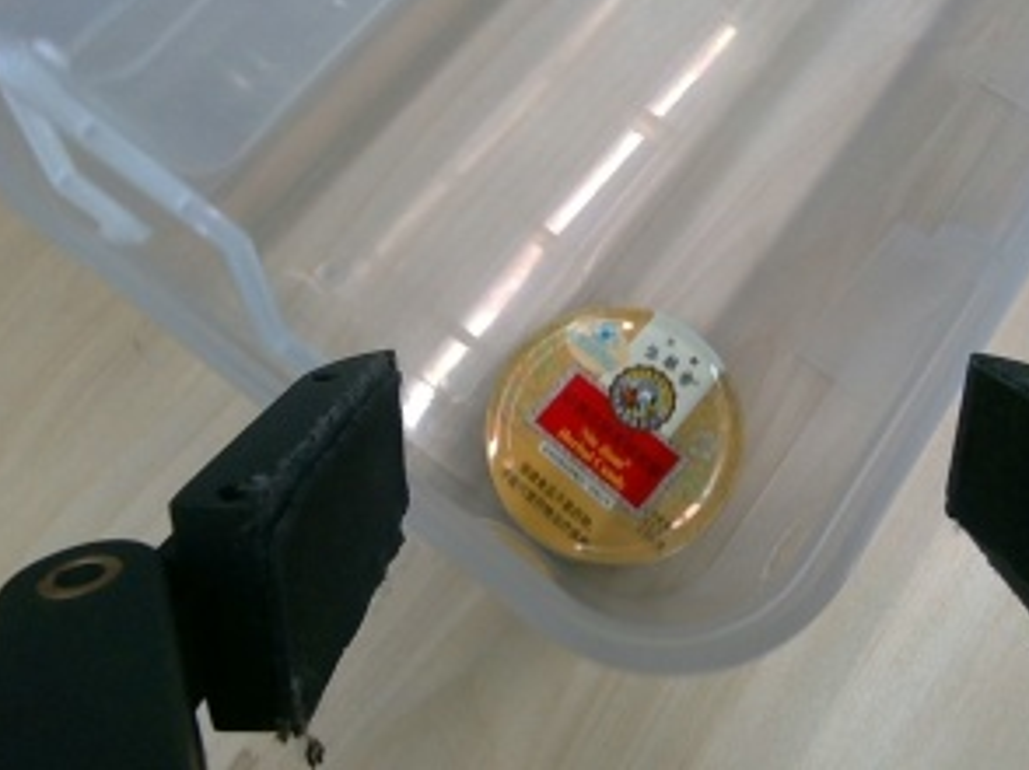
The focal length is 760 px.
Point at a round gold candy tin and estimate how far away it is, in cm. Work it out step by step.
Pixel: (614, 414)
Edges: (488, 435), (740, 435)
Size in pixels = 740 - 488 = 252 px
True size: about 6.8 cm
Distance = focal length * true size / size in pixels = 760 * 6.8 / 252 = 20.5 cm
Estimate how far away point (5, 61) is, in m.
0.26
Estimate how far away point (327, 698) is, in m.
0.21
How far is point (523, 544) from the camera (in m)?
0.22
